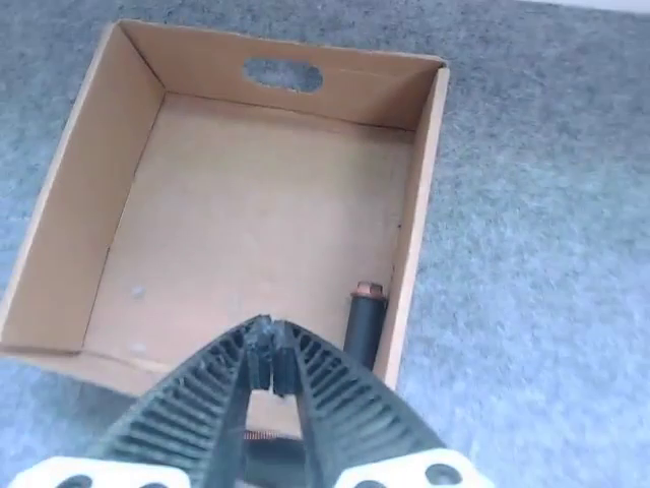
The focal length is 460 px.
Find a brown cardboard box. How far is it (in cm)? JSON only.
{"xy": [213, 198], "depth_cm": 29.4}
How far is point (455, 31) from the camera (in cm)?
30.0
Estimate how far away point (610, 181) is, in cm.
26.7
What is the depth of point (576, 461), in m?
0.241
